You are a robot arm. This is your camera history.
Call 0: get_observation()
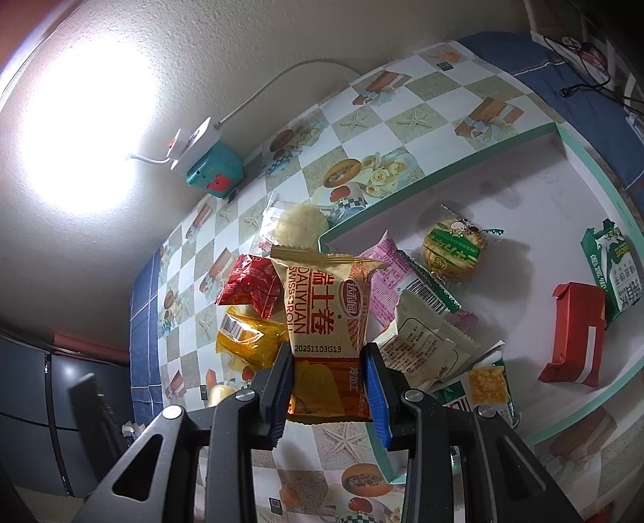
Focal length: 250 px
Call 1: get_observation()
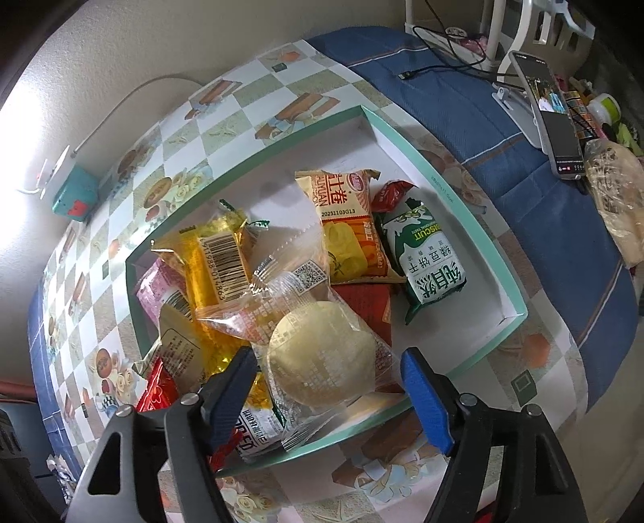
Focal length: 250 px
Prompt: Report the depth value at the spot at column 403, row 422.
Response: 6 inches

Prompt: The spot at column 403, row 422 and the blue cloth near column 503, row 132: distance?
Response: 13 inches

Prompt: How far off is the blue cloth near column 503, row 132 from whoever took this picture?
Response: 8 inches

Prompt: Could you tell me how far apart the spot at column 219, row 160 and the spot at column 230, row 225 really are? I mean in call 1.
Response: 5 inches

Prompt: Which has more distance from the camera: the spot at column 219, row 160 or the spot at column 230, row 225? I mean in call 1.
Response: The spot at column 219, row 160

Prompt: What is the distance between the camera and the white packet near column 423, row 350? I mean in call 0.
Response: 6 inches

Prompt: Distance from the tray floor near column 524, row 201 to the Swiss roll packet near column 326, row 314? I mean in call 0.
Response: 8 inches

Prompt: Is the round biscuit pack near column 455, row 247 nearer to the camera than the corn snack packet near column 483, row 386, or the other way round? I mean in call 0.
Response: The corn snack packet

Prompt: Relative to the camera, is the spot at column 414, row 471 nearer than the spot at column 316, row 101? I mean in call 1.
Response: Yes

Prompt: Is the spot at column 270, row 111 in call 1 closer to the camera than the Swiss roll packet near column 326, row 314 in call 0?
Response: No

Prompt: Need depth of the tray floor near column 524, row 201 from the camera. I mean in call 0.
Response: 6 inches

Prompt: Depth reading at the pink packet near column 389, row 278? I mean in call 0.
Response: 7 inches

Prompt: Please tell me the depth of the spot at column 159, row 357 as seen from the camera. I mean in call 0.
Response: 17 inches

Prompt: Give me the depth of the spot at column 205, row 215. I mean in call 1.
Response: 9 inches

